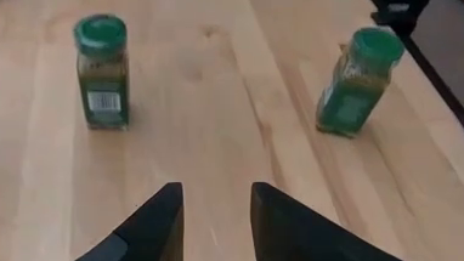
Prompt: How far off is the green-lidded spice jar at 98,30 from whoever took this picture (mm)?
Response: Around 324 mm

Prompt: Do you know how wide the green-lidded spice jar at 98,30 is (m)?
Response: Around 0.042 m

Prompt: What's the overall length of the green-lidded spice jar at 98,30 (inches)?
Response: Around 4.3 in

